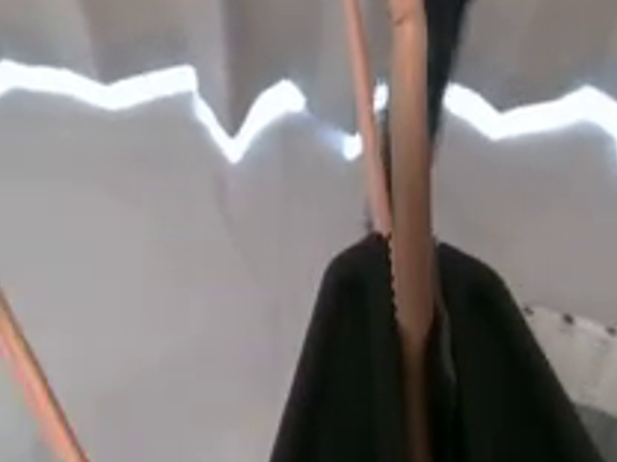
estimated depth of the spot at pixel (612, 226) (meters): 1.32
the spot at pixel (256, 353) ↔ the spot at pixel (514, 31) distance (meters): 0.53
the spot at pixel (612, 226) distance from the spot at pixel (229, 182) (meters): 0.53
the spot at pixel (514, 31) z-depth (meters): 1.25
the spot at pixel (57, 238) depth estimate (meters): 1.28
the spot at pixel (229, 182) distance from viewpoint (meters): 1.33
the spot at pixel (476, 66) distance to camera (meters): 1.31
the spot at pixel (40, 25) camera range (meters): 1.29
